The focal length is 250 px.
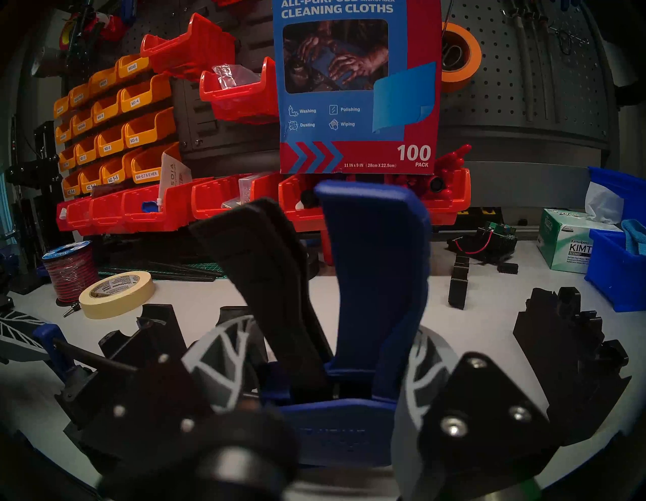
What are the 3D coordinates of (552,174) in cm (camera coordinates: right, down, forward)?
(43.0, -13.6, 37.4)

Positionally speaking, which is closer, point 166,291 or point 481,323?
point 481,323

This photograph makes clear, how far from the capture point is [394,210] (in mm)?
63

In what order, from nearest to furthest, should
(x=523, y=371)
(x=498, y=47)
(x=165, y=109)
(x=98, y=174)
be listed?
(x=523, y=371), (x=498, y=47), (x=165, y=109), (x=98, y=174)

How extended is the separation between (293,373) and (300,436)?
0.035m

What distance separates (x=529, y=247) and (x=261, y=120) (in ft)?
1.792

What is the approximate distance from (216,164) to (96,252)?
37.3 cm

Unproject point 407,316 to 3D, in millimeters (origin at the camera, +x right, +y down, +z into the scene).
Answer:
(27, 21, 74)

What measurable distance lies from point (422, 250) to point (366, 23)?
0.276 metres

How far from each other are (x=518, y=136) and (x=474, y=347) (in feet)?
1.369

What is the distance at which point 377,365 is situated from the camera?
8.8cm

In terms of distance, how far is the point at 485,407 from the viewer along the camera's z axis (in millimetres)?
55

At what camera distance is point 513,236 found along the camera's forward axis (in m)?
0.381

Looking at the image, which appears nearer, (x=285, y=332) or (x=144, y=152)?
(x=285, y=332)

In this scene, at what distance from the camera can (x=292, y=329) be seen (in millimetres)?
85

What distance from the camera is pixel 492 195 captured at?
41.4cm

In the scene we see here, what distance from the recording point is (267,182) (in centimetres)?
38.1

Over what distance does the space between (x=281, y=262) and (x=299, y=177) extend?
0.318 metres

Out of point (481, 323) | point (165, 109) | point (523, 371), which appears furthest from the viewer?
point (165, 109)

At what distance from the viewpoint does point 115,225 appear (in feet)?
1.329

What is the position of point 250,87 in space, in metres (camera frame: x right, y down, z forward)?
(-0.090, -0.214, 0.305)

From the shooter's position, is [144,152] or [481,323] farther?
[144,152]

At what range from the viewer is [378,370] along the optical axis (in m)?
0.088
